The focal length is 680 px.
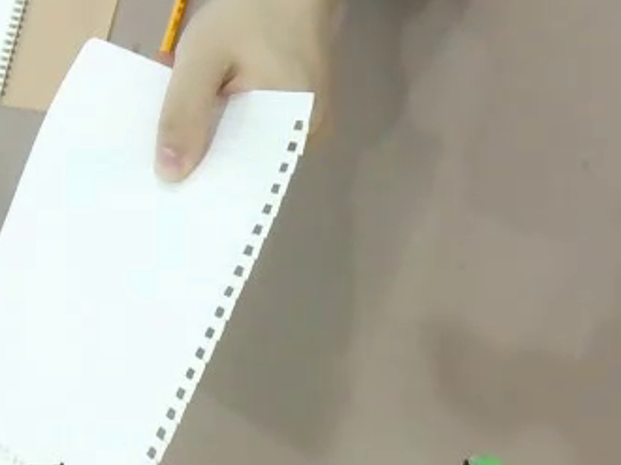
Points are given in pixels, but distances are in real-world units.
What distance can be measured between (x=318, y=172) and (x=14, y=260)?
0.658 ft

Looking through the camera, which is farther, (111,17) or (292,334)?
(111,17)

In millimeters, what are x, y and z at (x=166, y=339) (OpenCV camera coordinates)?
(-54, 40, 250)

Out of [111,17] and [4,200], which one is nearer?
[111,17]

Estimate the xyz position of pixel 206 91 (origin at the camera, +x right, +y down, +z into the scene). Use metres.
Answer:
(-0.043, -0.059, 0.280)

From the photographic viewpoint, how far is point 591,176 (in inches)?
13.53

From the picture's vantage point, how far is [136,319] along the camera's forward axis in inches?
10.24

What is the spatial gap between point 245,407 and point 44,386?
19.2 cm

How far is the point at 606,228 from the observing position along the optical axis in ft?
1.107

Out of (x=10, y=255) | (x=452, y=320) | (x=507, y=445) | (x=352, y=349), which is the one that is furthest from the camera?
(x=352, y=349)

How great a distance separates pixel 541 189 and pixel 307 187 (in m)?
0.146

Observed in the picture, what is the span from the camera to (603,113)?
1.123ft

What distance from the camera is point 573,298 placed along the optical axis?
0.344 meters

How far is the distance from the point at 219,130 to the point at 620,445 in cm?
25.6

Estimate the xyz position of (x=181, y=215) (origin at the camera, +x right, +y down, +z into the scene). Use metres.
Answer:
(-0.051, -0.007, 0.269)

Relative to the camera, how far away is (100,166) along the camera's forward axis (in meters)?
0.290

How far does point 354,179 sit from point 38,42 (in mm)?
358

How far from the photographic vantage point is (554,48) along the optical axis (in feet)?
1.175

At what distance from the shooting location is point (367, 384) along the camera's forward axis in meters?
0.399

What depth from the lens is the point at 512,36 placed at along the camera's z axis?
1.216 feet

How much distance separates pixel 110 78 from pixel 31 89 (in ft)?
1.096

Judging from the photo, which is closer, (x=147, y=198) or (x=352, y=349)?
(x=147, y=198)

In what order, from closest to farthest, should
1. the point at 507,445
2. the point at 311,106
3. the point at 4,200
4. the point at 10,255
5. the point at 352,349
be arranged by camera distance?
1. the point at 311,106
2. the point at 10,255
3. the point at 507,445
4. the point at 352,349
5. the point at 4,200
